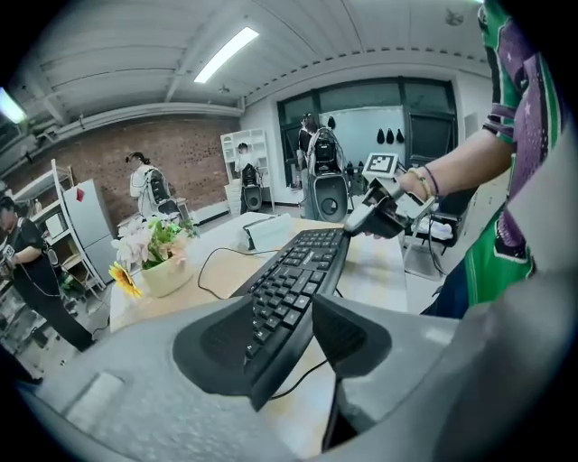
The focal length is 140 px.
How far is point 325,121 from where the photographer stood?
2.386 meters

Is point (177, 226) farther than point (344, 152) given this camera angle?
No

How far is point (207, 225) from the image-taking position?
2.870 meters

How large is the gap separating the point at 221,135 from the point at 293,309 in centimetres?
361.8

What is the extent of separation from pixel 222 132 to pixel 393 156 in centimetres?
391.6

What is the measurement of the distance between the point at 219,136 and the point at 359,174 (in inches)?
130.68

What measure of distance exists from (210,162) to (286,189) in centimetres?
195.5

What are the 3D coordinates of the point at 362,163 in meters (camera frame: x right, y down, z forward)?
(1.531, -1.295, 2.375)

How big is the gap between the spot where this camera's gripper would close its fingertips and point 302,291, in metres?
0.061

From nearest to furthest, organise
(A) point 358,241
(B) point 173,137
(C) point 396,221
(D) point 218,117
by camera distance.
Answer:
1. (C) point 396,221
2. (A) point 358,241
3. (B) point 173,137
4. (D) point 218,117

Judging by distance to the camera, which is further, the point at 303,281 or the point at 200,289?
the point at 200,289

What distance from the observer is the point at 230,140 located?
8.848 ft

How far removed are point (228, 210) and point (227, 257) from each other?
3380 mm

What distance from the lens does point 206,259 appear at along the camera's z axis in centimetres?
38.4

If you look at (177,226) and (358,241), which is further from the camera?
(358,241)

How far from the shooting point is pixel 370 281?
9.87 inches

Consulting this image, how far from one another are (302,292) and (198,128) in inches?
148.60

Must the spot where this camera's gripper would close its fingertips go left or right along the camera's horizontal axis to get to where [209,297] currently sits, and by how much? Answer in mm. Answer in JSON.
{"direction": "left", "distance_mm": 171}

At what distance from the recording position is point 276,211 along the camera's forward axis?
10.437 feet

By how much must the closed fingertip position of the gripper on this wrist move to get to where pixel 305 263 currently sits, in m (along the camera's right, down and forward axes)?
(0.025, 0.005, 0.110)

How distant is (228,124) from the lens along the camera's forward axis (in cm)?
291.8

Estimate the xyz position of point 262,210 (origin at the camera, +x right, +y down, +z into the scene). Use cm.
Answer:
(-58.0, -44.1, 333.4)

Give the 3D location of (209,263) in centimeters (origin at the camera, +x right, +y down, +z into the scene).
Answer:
(-22.5, 10.2, 36.5)

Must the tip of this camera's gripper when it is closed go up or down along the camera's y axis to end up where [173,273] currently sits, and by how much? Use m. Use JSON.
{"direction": "down", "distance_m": 0.052}

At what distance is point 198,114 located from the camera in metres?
2.239

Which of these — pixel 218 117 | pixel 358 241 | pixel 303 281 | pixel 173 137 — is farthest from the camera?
pixel 218 117

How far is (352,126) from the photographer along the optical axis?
7.083 feet
